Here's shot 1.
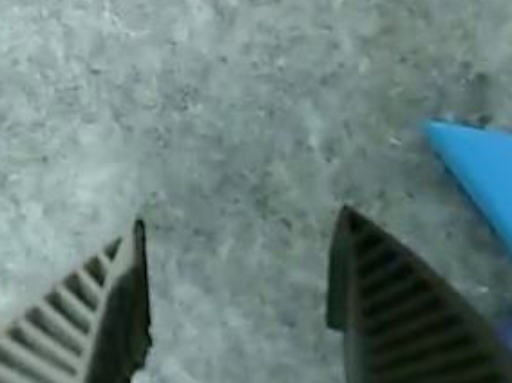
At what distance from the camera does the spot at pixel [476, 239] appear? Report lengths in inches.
6.4 inches
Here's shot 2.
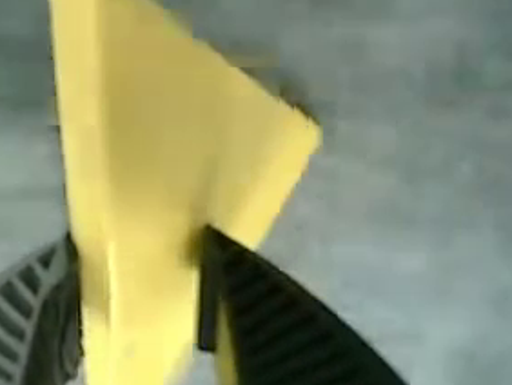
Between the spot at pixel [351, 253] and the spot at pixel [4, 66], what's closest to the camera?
the spot at pixel [4, 66]
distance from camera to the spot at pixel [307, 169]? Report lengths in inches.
5.3 inches
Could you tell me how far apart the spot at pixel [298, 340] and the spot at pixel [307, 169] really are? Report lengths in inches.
1.5 inches
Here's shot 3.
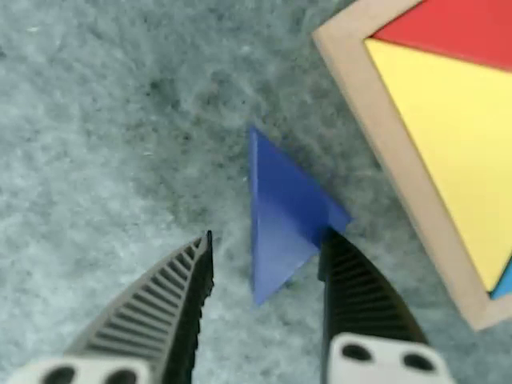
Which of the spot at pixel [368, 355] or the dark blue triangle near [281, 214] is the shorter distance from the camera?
the spot at pixel [368, 355]
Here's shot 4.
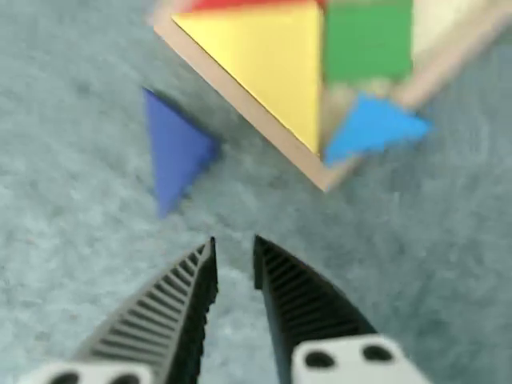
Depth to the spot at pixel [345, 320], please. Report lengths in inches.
3.4 inches
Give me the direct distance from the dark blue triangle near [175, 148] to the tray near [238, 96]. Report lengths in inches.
1.5 inches
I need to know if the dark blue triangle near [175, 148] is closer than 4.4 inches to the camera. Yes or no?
no
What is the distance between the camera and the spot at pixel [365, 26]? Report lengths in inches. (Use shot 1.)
6.4 inches
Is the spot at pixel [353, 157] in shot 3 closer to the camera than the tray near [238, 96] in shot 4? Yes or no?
yes
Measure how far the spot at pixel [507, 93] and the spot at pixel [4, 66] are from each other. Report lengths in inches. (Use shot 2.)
3.1 inches
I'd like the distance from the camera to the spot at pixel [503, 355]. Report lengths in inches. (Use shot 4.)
6.3 inches
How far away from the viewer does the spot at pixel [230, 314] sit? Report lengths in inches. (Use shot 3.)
5.5 inches
